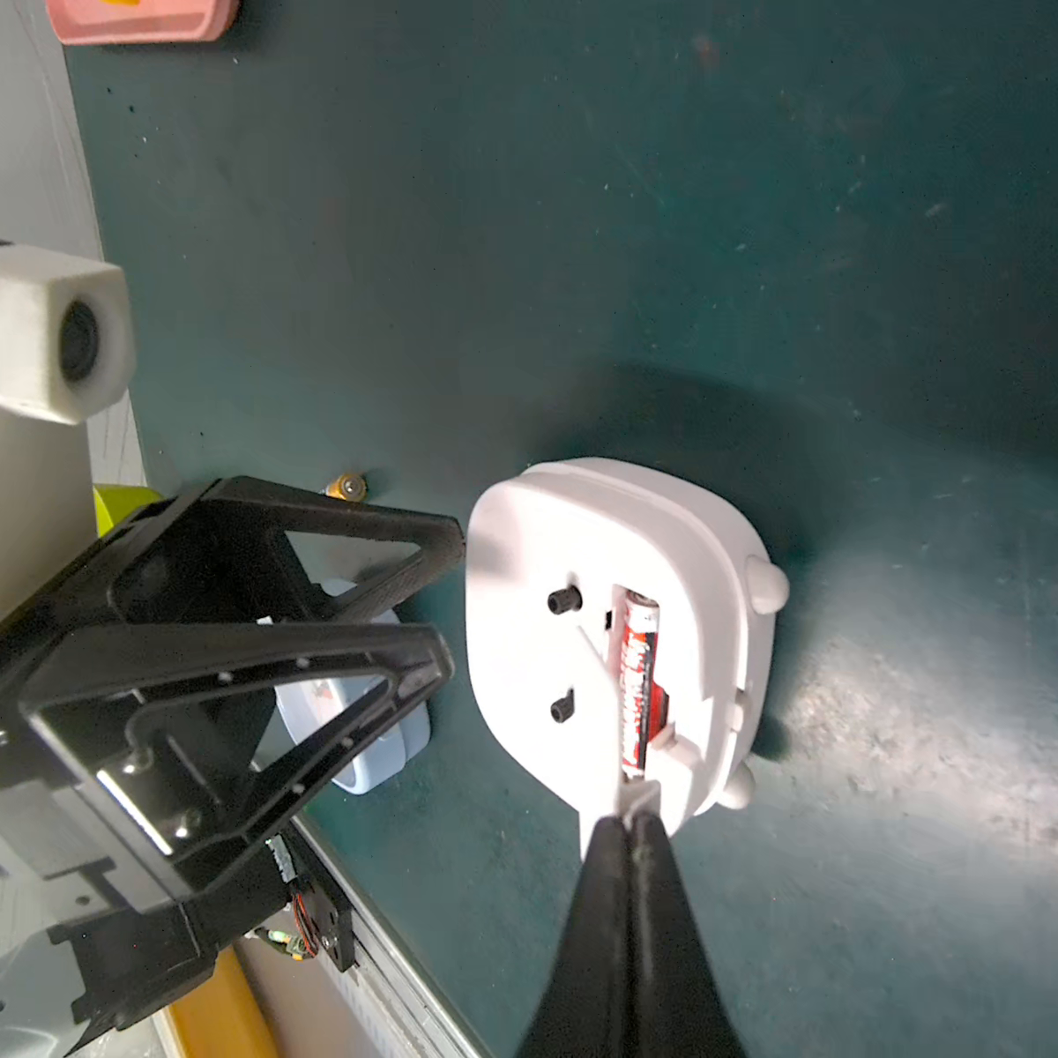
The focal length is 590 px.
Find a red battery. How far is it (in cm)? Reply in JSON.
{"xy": [637, 641], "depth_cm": 14.7}
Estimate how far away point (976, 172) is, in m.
0.122
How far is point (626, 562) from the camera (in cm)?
14.5
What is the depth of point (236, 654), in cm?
13.3
